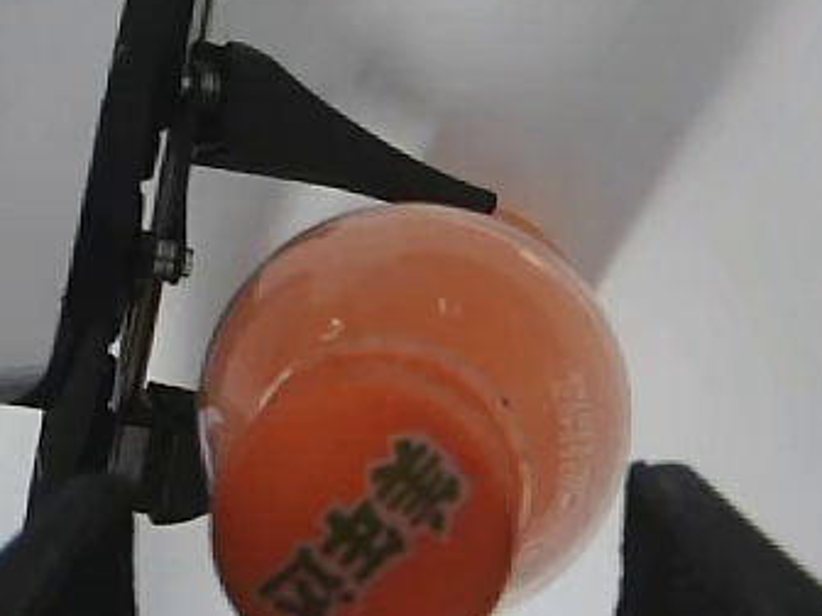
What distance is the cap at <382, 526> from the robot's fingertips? 1.4 centimetres
